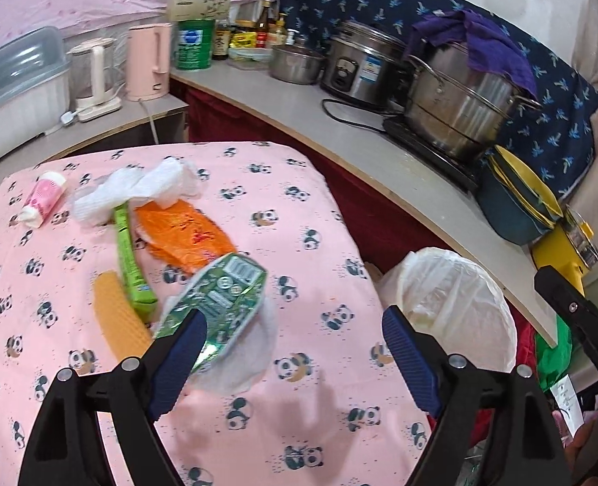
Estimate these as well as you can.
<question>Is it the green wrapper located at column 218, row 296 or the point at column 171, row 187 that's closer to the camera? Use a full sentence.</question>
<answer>Between the green wrapper located at column 218, row 296 and the point at column 171, row 187, the one closer to the camera is the green wrapper located at column 218, row 296.</answer>
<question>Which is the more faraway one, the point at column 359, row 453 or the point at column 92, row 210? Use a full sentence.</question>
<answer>Measured from the camera, the farther of the point at column 359, row 453 and the point at column 92, row 210 is the point at column 92, row 210.</answer>
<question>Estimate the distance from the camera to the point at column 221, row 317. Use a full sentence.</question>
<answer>The distance between the camera and the point at column 221, row 317 comes out to 21.0 centimetres.</answer>
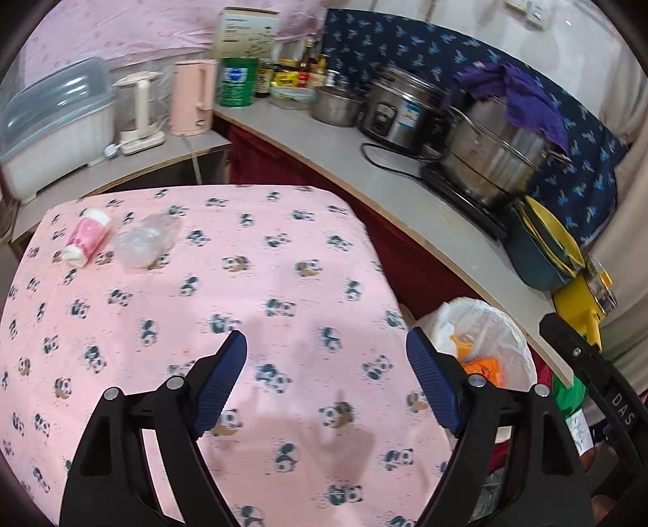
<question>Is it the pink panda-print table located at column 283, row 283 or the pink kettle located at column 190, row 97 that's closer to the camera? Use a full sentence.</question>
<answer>Between the pink panda-print table located at column 283, row 283 and the pink kettle located at column 190, row 97, the one closer to the camera is the pink panda-print table.</answer>
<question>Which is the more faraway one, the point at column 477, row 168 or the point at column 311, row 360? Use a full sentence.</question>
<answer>Measured from the camera, the farther of the point at column 477, row 168 and the point at column 311, row 360 is the point at column 477, row 168.</answer>
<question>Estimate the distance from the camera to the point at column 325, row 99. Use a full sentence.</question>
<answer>The distance between the camera and the point at column 325, row 99 comes out to 68.4 centimetres.</answer>
